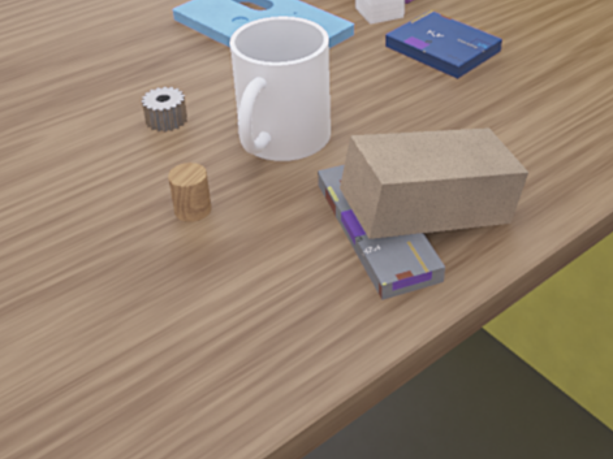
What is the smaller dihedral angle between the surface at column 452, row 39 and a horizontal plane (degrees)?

about 0°

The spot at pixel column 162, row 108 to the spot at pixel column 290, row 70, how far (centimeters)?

about 13.8 cm

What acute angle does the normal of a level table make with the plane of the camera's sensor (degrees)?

about 42°

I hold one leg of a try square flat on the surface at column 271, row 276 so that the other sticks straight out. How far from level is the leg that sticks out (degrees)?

about 90°

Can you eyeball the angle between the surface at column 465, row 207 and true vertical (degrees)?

about 0°

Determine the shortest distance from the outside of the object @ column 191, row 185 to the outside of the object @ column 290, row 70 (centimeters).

about 3.6 cm

